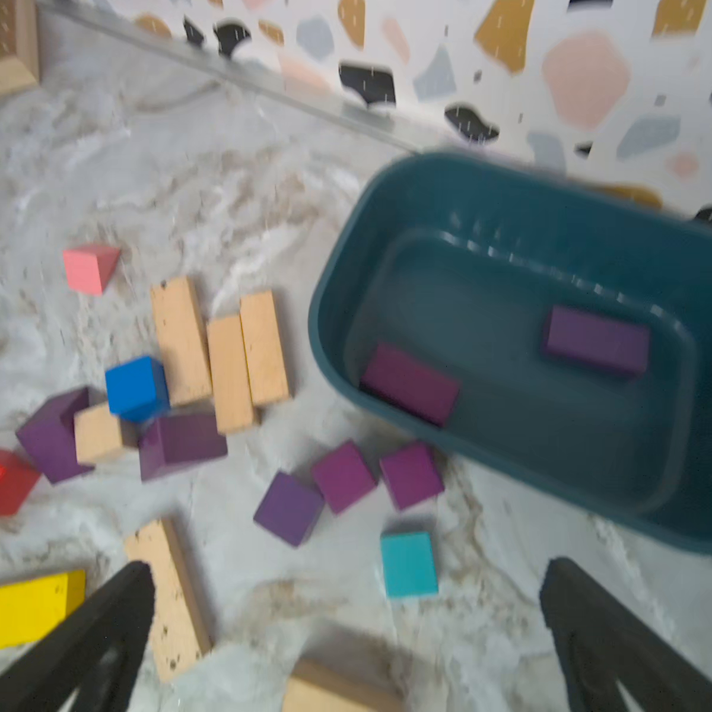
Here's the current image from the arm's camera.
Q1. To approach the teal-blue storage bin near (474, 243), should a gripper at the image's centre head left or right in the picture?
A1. Right.

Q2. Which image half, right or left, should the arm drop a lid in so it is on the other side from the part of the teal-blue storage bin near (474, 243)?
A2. Left.

